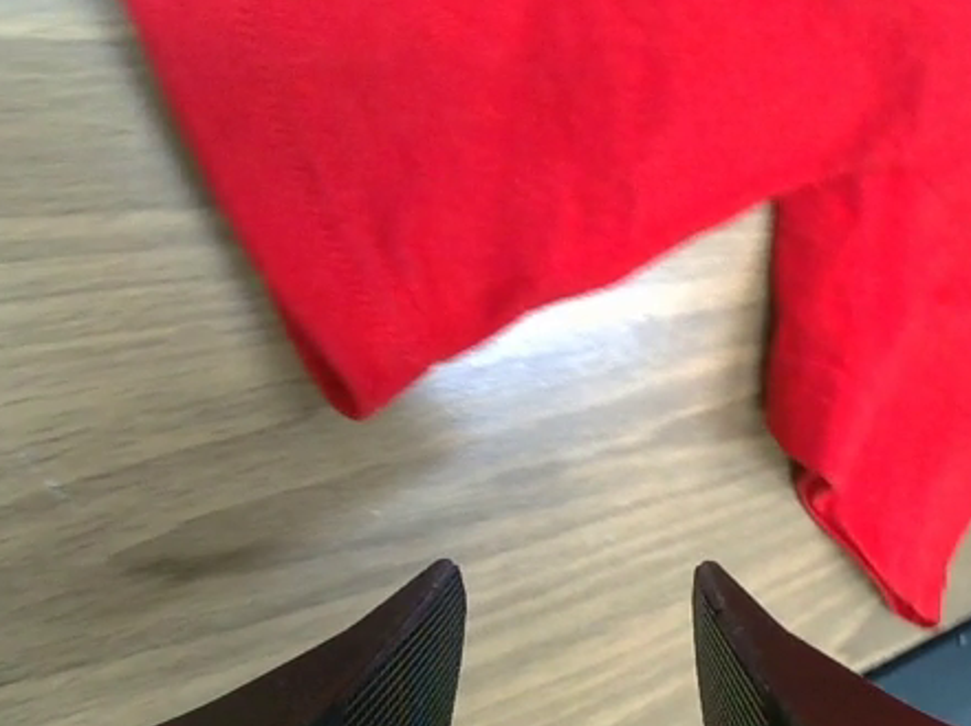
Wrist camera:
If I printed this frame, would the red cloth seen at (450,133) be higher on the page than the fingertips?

yes

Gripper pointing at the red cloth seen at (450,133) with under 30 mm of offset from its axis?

no

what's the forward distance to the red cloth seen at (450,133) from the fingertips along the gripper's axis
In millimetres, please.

approx. 57 mm

